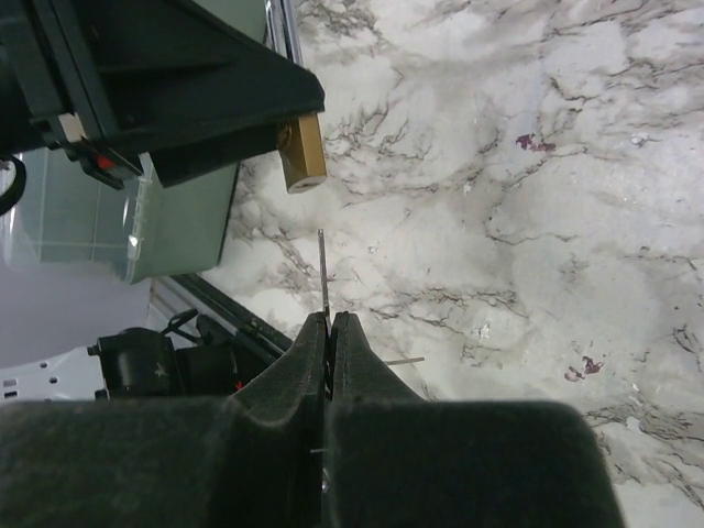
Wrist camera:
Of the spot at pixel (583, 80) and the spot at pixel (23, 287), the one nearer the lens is the spot at pixel (583, 80).
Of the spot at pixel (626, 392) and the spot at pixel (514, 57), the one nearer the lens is the spot at pixel (626, 392).
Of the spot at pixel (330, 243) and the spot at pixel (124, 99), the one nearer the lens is the spot at pixel (124, 99).
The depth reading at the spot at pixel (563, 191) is 245 millimeters.
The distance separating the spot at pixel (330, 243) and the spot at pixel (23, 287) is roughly 488 millimeters.
